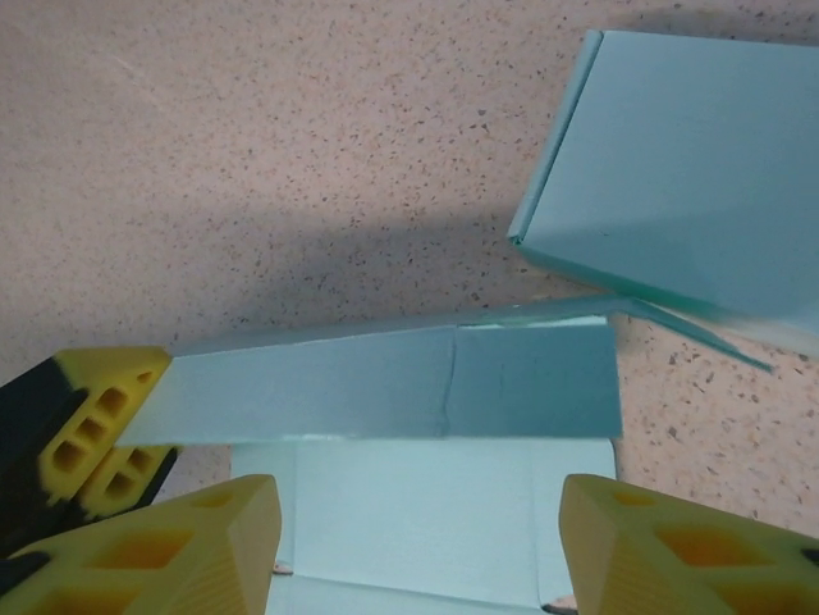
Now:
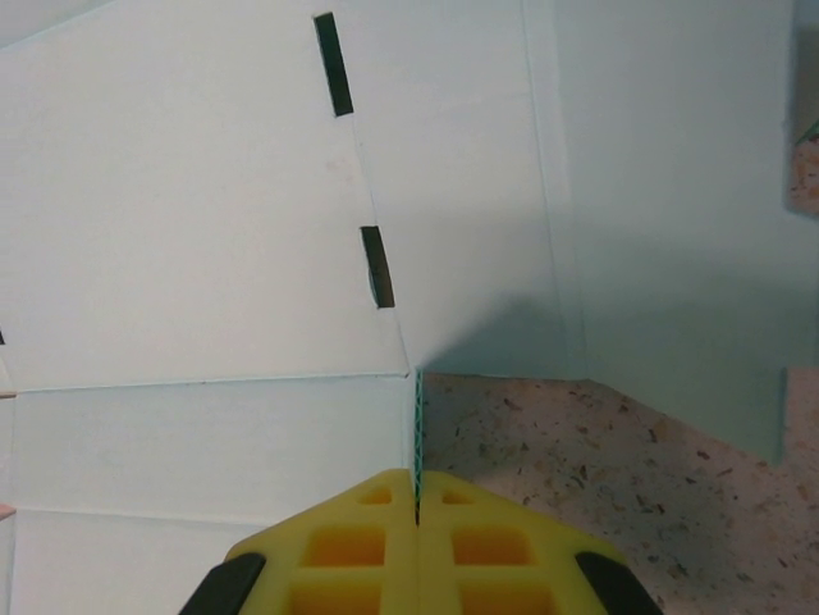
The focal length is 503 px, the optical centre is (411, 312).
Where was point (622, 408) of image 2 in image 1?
[781, 481]
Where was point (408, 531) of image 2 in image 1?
on the gripper
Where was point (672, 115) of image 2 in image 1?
out of view
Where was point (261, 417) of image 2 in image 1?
[546, 457]
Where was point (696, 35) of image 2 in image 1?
out of view
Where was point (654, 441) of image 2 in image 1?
[801, 503]
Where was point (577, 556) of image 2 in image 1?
on the gripper
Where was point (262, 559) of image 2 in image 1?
on the gripper
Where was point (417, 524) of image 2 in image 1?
on the gripper
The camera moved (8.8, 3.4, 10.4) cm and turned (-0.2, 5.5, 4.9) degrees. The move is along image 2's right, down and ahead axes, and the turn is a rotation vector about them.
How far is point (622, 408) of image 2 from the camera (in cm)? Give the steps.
Same point in image 1: (781, 481)
Lens distortion: small
With the camera's turn undone = (781, 481) rotated by (0.2, -5.5, -4.9) degrees = (723, 440)
Parallax in x = 723 − 622 = 101 px
Pixels from centre = 723 − 411 = 312 px
Depth = (focal length × move right − pixels from centre × move ahead) / parallax = (503 × 8.8 − 312 × 10.4) / 101 = (4426.4 − 3244.8) / 101 = 1181.6 / 101 = 11.7 cm
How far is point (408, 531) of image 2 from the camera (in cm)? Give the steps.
Same point in image 1: it moves with the camera, so can't triangulate
Depth ≈ 6.9 cm
